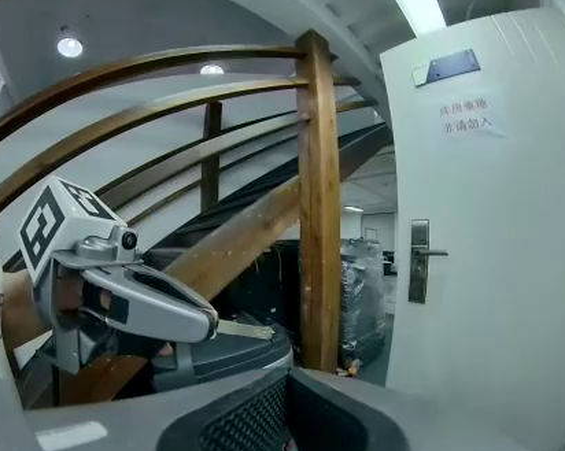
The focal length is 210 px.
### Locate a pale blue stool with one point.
Not in this picture

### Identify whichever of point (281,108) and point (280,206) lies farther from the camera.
Point (281,108)

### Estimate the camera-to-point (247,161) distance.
249 cm

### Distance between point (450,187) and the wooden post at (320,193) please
56 cm

